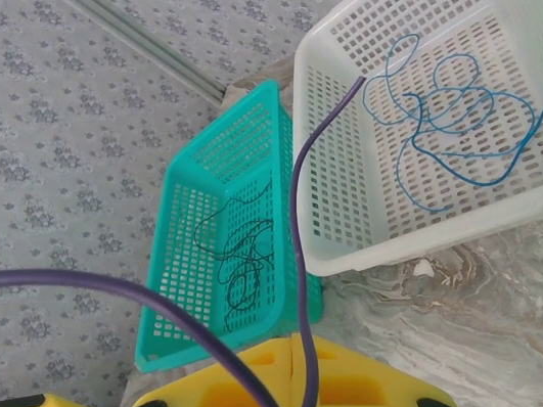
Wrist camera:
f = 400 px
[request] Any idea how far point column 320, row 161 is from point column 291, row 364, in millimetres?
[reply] 379 mm
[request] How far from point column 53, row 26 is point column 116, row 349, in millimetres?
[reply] 609 mm
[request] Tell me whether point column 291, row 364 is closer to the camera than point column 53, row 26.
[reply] yes
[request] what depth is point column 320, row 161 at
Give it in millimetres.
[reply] 443 mm
